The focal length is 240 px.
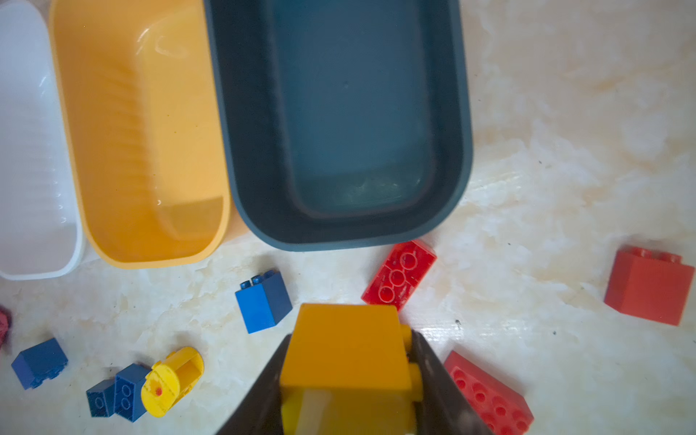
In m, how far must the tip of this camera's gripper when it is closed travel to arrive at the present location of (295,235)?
0.10

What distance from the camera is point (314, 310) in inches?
3.63

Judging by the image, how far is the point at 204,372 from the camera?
283 millimetres

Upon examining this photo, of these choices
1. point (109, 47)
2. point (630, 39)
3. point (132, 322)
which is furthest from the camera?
point (132, 322)

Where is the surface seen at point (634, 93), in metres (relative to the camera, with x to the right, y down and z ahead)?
(0.196, -0.074, 0.168)

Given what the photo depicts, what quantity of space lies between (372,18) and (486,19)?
0.09 m

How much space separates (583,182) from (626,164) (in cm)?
2.7

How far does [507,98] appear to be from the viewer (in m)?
0.19

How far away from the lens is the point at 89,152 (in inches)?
8.96

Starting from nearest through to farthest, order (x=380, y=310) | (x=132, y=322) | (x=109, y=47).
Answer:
(x=380, y=310), (x=109, y=47), (x=132, y=322)

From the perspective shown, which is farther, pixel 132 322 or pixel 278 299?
pixel 132 322

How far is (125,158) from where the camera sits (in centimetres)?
25.3

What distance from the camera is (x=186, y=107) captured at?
258 millimetres

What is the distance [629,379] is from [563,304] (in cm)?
6.6

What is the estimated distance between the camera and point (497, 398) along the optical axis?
186mm

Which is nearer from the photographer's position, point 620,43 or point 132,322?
point 620,43

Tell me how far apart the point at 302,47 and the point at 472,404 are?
0.32 meters

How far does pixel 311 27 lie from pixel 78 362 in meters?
0.51

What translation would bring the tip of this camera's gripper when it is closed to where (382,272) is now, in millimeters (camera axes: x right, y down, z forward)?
(27, -1, 107)

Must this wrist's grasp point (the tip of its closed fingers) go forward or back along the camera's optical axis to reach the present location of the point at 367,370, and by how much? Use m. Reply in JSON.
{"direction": "back", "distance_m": 0.021}

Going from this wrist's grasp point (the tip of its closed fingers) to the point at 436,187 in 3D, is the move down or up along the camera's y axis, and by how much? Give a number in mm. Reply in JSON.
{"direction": "up", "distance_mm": 66}

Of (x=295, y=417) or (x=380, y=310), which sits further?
(x=380, y=310)

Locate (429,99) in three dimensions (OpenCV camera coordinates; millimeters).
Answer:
(63, -82, 195)

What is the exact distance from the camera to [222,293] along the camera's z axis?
268 millimetres

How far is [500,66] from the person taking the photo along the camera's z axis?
0.612 ft

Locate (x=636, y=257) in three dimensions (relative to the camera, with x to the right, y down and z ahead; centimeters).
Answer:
(19.1, 3.1, 16.3)

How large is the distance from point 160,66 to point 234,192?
20.0 cm
